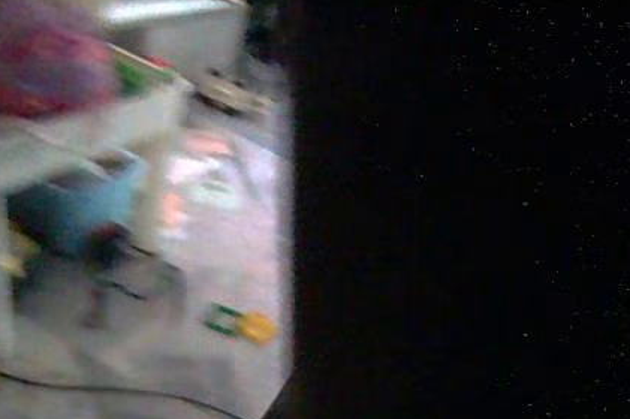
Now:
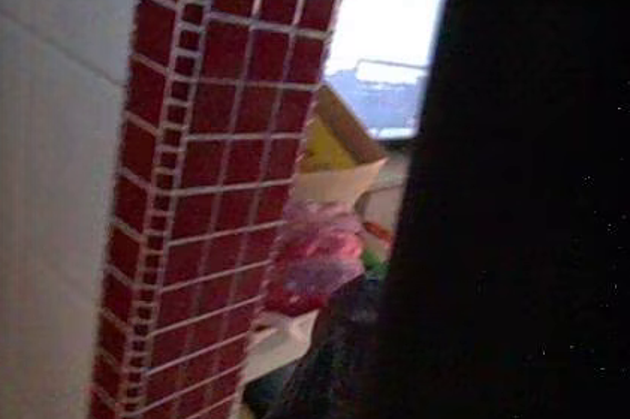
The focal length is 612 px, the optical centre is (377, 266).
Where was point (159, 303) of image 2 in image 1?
out of view
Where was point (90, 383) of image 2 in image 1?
out of view
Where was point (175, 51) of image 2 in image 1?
out of view
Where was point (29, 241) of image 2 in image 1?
out of view
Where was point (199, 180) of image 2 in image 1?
out of view
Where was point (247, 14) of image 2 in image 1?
out of view
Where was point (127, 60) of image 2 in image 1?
out of view
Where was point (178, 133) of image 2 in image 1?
out of view
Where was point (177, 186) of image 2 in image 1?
out of view
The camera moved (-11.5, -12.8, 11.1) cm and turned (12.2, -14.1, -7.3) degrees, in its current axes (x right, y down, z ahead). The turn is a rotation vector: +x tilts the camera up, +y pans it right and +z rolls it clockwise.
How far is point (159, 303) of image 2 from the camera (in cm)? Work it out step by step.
Match in image 1: out of view, so can't triangulate
Depth ~ 56.1 cm
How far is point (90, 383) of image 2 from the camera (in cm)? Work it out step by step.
Match in image 1: out of view, so can't triangulate
Depth ~ 63.2 cm
